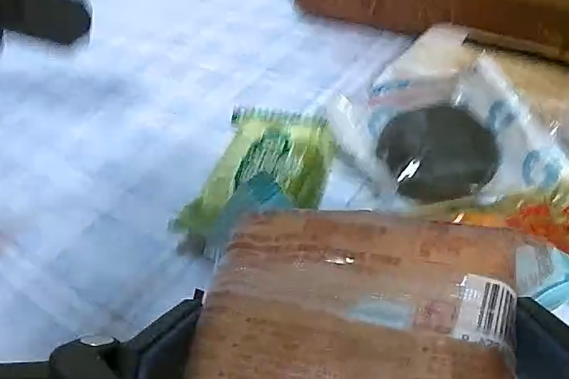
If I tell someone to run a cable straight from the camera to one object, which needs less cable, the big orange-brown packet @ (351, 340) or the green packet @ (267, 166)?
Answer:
the big orange-brown packet
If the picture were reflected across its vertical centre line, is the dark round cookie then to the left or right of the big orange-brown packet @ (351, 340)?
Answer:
left
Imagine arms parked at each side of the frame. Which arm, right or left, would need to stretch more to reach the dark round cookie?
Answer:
left
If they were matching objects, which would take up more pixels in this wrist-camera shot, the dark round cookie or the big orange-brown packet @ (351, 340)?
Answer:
the big orange-brown packet
